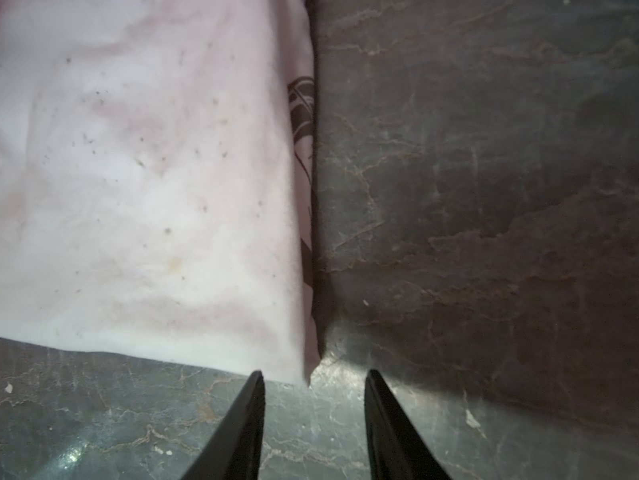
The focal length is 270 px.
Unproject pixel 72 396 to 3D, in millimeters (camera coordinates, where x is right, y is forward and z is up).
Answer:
(-175, 186, -103)

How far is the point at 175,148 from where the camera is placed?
126 mm

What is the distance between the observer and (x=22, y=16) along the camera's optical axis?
153 mm

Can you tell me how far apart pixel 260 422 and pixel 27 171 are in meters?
0.199

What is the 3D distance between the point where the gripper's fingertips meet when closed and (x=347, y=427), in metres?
0.055

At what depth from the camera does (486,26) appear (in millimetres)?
112

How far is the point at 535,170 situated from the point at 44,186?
254 mm

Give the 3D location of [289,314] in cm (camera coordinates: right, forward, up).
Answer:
(-1.4, 12.1, -3.1)

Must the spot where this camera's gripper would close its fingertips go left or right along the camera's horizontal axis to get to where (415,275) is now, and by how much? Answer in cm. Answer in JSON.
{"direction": "right", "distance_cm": 4.7}

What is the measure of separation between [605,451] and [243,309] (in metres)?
0.151

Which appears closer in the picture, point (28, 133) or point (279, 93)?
point (279, 93)

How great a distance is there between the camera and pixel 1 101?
161mm

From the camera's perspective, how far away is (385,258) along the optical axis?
12.5 cm

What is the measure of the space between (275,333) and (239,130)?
8.8cm

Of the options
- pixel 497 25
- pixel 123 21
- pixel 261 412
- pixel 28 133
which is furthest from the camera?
pixel 28 133

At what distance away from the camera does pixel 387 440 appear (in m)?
0.069

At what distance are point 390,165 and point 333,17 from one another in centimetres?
7.3

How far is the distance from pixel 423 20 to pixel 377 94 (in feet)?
0.110

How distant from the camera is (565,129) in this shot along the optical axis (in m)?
0.106

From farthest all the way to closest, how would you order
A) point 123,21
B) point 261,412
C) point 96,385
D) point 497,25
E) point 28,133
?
point 96,385 > point 28,133 > point 123,21 > point 497,25 > point 261,412

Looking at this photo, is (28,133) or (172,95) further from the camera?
(28,133)

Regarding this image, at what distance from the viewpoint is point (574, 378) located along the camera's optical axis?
108 mm

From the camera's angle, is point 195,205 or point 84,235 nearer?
point 195,205

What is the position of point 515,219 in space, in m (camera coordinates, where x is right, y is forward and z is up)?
(0.079, 0.112, 0.008)

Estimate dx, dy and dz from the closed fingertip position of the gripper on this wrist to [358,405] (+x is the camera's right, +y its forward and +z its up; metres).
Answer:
(0.023, 0.036, -0.025)

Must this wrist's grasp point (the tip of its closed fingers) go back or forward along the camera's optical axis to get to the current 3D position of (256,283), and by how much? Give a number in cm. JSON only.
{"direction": "forward", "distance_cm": 2.8}

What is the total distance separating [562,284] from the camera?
0.355ft
